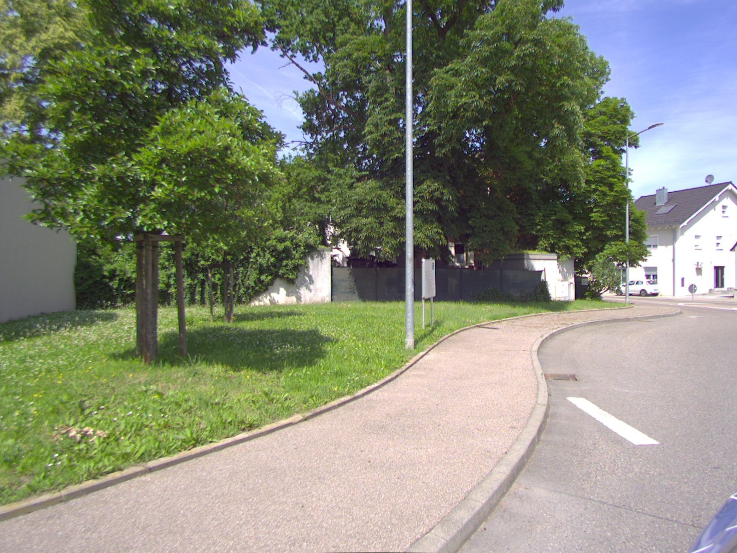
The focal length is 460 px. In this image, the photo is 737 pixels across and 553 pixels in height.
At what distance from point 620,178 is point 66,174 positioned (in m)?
25.1

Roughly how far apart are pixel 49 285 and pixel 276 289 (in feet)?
24.6

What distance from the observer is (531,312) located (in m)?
16.4

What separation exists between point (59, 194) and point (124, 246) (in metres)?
0.84

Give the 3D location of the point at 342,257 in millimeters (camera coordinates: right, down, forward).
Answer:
(-2296, -1604, 40241)

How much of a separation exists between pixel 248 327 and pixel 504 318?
8273 millimetres

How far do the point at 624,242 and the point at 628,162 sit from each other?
381 cm

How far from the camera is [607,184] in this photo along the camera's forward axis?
23.4 m

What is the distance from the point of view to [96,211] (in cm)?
496

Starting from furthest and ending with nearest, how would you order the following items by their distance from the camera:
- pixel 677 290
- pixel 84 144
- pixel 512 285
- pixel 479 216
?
pixel 677 290 > pixel 512 285 > pixel 479 216 > pixel 84 144

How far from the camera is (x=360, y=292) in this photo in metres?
19.4

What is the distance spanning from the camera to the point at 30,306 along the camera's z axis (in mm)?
13178

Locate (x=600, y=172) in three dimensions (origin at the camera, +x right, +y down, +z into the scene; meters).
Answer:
(11.78, -5.09, 22.83)

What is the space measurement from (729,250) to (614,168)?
27192mm

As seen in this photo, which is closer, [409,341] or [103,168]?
[103,168]

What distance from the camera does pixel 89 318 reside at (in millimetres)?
11612

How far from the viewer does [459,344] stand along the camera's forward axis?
9.36 meters

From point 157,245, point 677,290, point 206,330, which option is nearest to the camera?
point 157,245

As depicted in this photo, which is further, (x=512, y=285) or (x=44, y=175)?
(x=512, y=285)

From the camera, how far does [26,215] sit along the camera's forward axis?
503 centimetres

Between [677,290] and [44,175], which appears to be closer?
[44,175]

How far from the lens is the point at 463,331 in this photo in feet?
37.5

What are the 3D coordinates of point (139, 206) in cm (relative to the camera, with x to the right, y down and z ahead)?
(-251, -74, 507)
